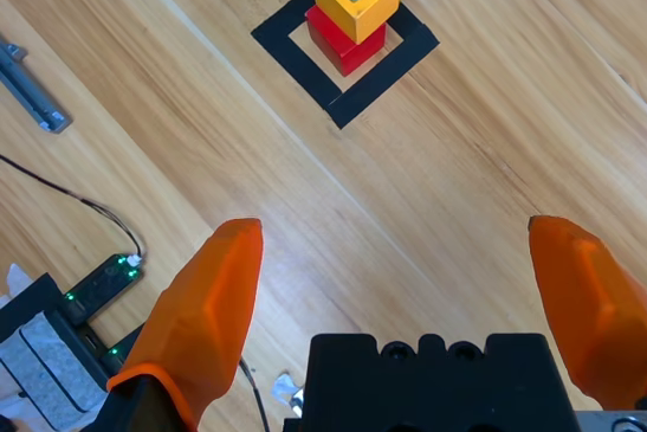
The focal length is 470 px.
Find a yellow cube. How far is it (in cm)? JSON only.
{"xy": [361, 17], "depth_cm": 27.7}
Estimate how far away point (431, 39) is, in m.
0.356
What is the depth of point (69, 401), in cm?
30.7
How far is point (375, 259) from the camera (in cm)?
34.2
